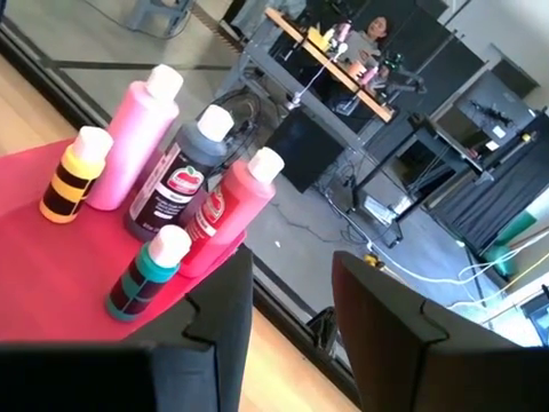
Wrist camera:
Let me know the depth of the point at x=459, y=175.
2942 mm
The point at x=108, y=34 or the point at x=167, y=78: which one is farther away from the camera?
the point at x=108, y=34
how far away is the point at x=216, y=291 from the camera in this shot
77 mm
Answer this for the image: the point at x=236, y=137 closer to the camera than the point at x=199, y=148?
no
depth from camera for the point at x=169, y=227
286 mm
